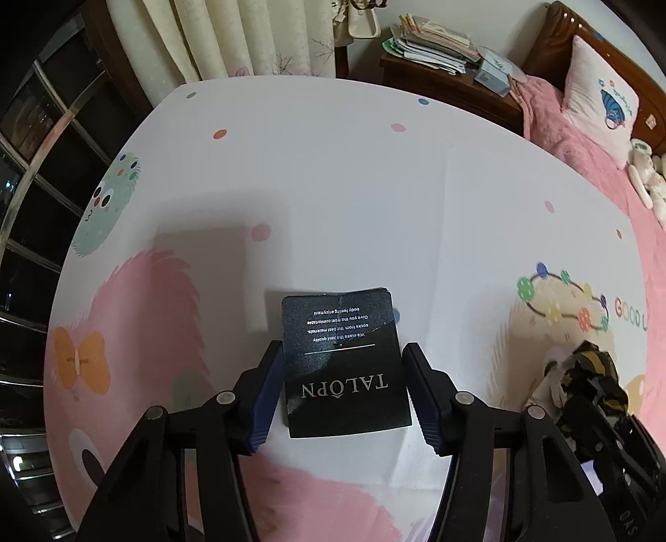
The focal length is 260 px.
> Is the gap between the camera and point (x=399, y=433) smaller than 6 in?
Yes.
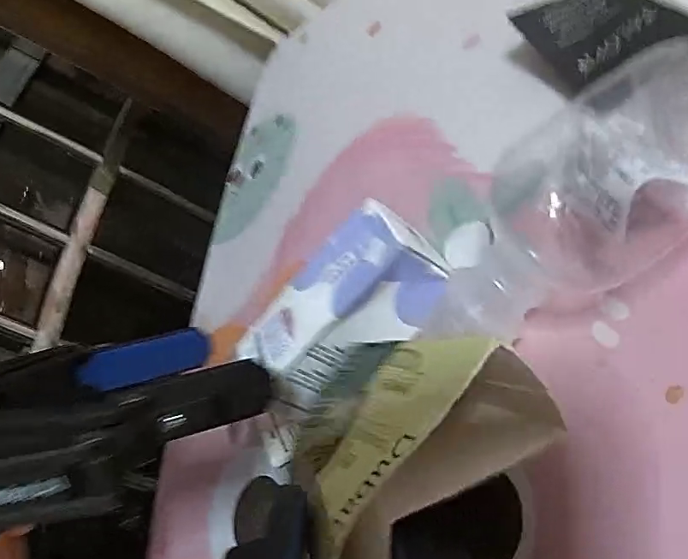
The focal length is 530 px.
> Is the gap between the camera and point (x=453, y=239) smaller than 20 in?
Yes.
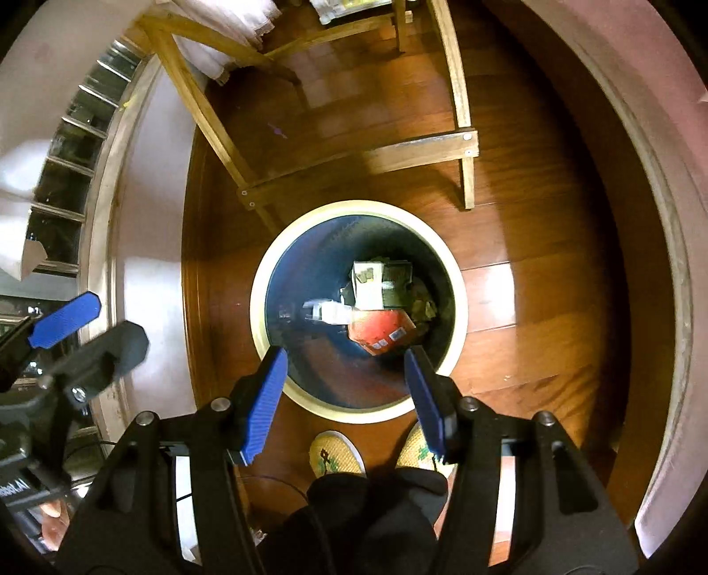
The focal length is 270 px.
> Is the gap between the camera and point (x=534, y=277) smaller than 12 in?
No.
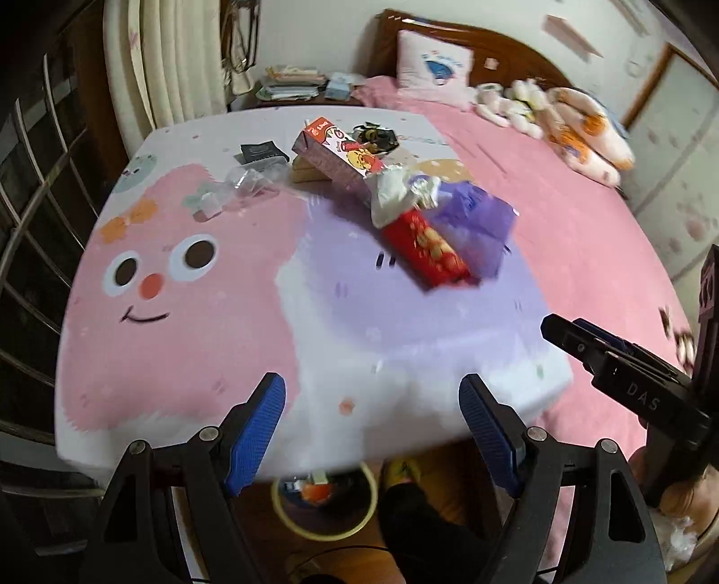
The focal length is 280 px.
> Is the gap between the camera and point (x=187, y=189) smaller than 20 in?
Yes.
